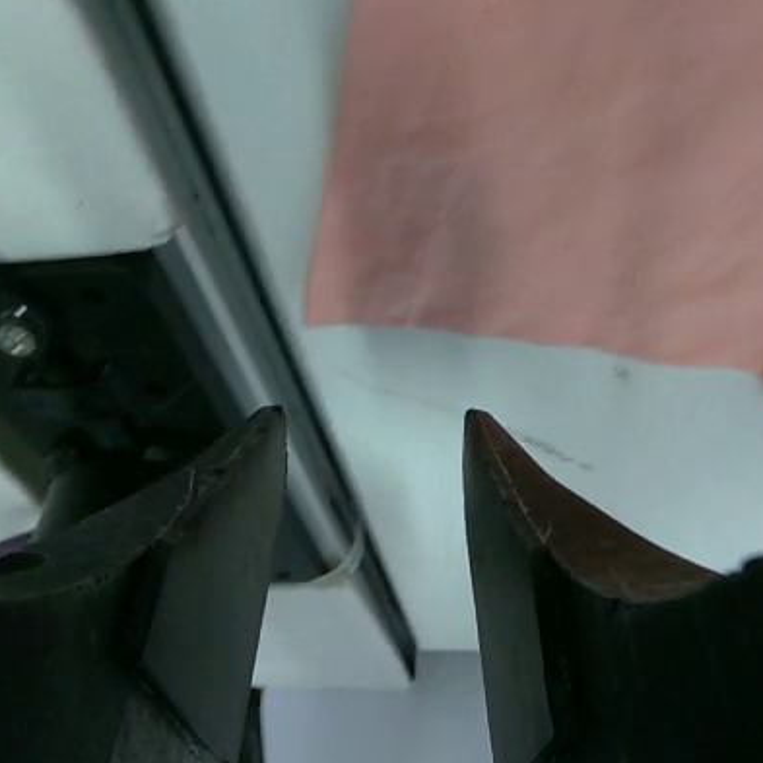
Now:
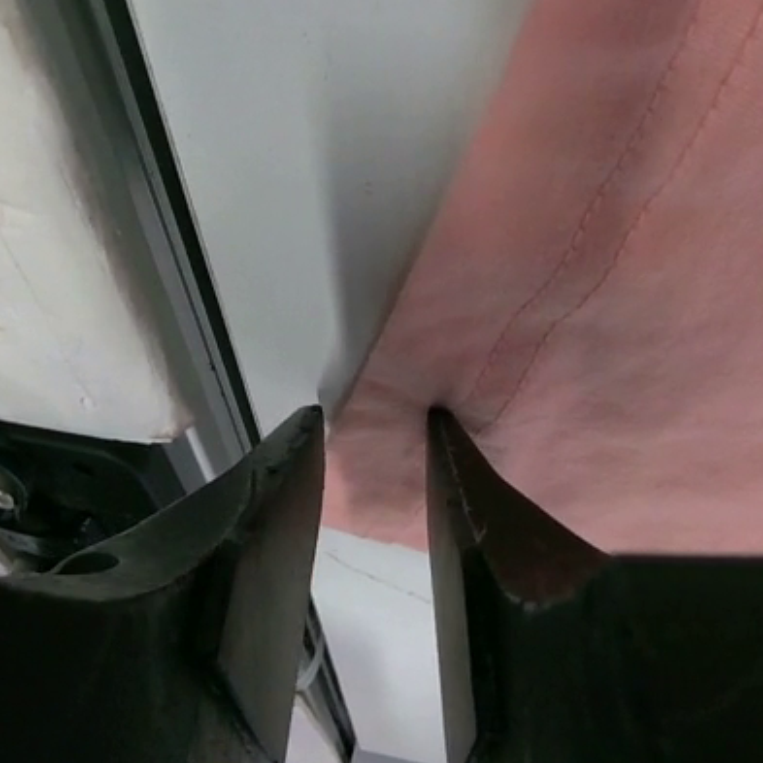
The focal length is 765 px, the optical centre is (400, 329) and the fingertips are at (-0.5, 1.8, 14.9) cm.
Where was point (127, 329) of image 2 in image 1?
[106, 99]
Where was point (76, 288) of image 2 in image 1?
[51, 57]
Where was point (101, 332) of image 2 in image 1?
[86, 109]
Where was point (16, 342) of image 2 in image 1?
[6, 147]
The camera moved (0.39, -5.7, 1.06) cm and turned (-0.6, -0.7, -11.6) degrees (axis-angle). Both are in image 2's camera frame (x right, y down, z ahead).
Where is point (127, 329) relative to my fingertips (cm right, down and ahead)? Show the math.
Same point in image 1: (106, 99)
Lens distortion: small
Corrected for the turn = (106, 99) rotated by (0.6, 0.7, 11.6) degrees = (168, 38)
Parallax in y = 38 - 329 = -291 px
Pixels from centre = 38 - 329 = -291 px
Depth = (focal length * move down - pixels from centre * move ahead) / parallax = (765 * (-5.7) - (-291) * 1.06) / (-291) = (-4360.5 - (-308.46)) / (-291) = -4052.04 / (-291) = 13.9 cm
Right of the camera = (x - centre x) * depth / focal length = (127 - 400) * 13.9 / 765 = -5.0 cm
Down from the camera = (y - centre y) * depth / focal length = (329 - 329) * 13.9 / 765 = 0.0 cm
Offset = (right, down, depth) - fingertips = (-5.0, 0.0, 13.9) - (-0.5, 1.8, 14.9) = (-4.5, -1.8, -1.0) cm
Would the fingertips close on that exact spot? no
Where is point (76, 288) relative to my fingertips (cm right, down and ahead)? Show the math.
Same point in image 1: (51, 57)
Lens distortion: small
Corrected for the turn = (51, 57) rotated by (0.6, 0.7, 11.6) degrees = (123, -14)
Parallax in y = -14 - 288 = -302 px
Pixels from centre = -14 - 329 = -343 px
Depth = (focal length * move down - pixels from centre * move ahead) / parallax = (765 * (-5.7) - (-343) * 1.06) / (-302) = (-4360.5 - (-363.58)) / (-302) = -3996.92 / (-302) = 13.2 cm
Right of the camera = (x - centre x) * depth / focal length = (76 - 400) * 13.2 / 765 = -5.6 cm
Down from the camera = (y - centre y) * depth / focal length = (288 - 329) * 13.2 / 765 = -0.7 cm
Offset = (right, down, depth) - fingertips = (-5.6, -0.7, 13.2) - (-0.5, 1.8, 14.9) = (-5.1, -2.5, -1.7) cm
Would the fingertips close on that exact spot? no
